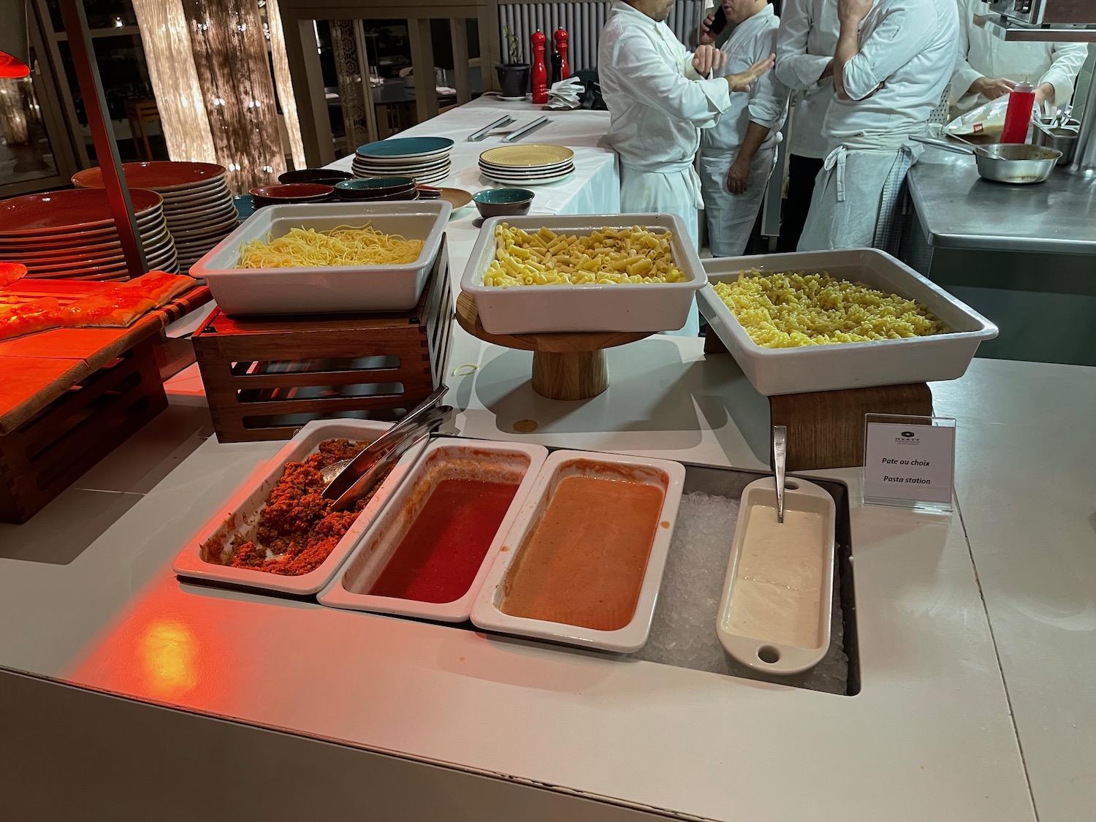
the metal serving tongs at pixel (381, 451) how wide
0.03 metres
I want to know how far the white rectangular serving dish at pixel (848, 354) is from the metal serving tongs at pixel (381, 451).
0.57 metres
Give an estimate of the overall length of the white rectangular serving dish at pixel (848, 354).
0.34 metres
